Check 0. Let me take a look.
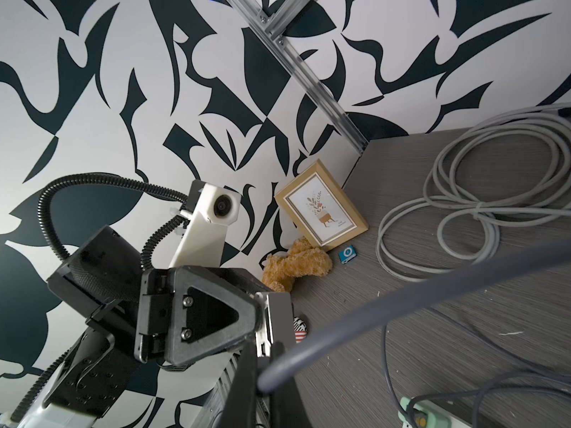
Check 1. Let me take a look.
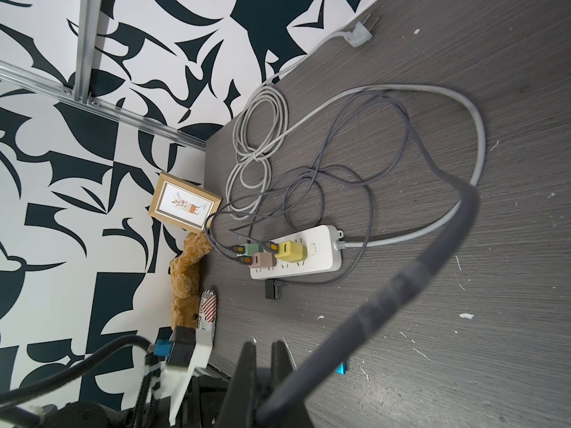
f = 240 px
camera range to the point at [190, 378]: 258 mm
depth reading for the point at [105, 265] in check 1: 664 mm
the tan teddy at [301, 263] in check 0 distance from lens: 597 mm
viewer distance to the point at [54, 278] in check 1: 580 mm
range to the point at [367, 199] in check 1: 410 mm
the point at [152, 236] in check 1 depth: 766 mm
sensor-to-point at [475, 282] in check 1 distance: 301 mm
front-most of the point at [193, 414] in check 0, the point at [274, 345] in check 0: The point at [274, 345] in check 0
